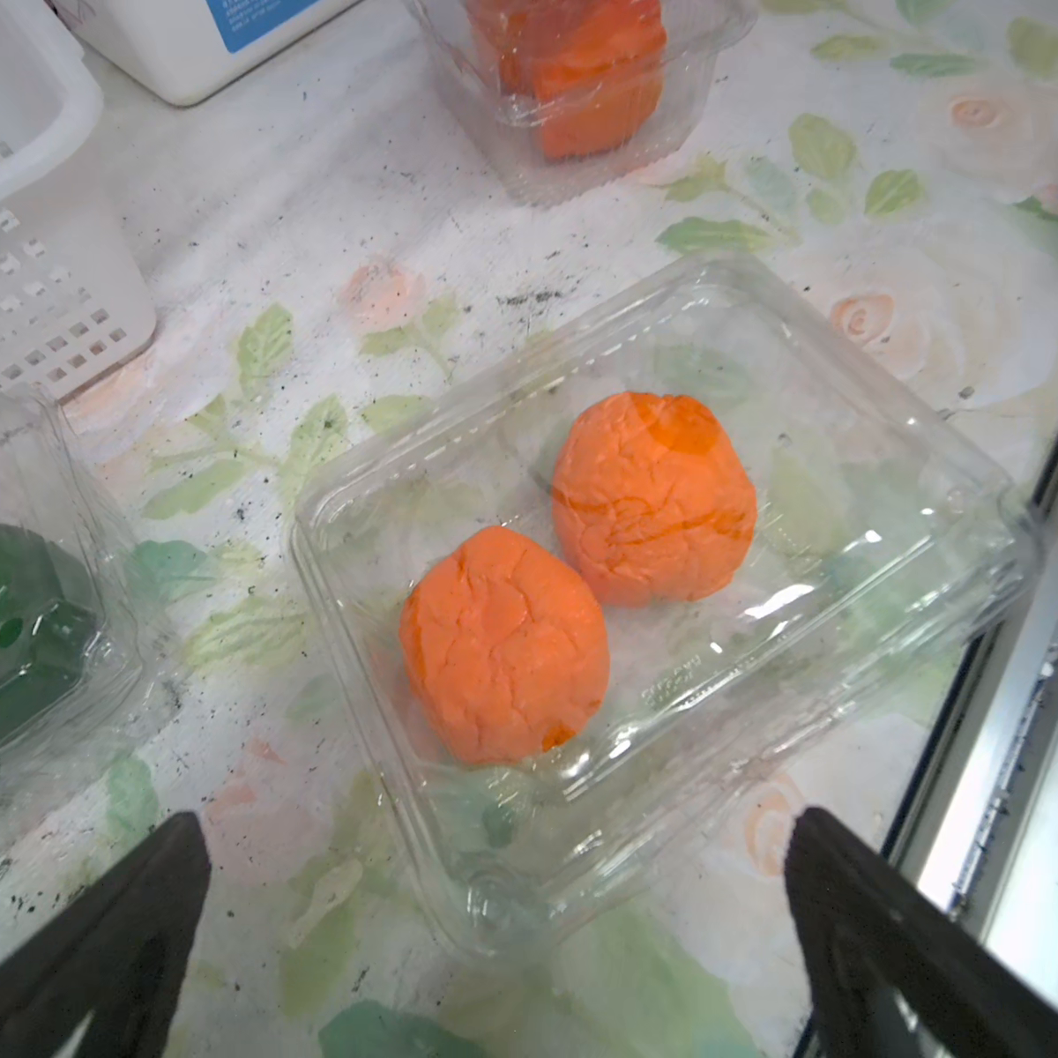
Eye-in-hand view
(1) For my lab report, what is the width of the orange @ x=502, y=622?
Solution: 0.059 meters
(2) Looking at the picture, what's the actual width of the container @ x=896, y=548?
Solution: 0.237 meters
(3) the orange @ x=502, y=622 or the container @ x=896, y=548 nearer to camera
Solution: the orange
(4) How far does the container @ x=896, y=548 sit from the orange @ x=502, y=622?
Solution: 0.142 meters
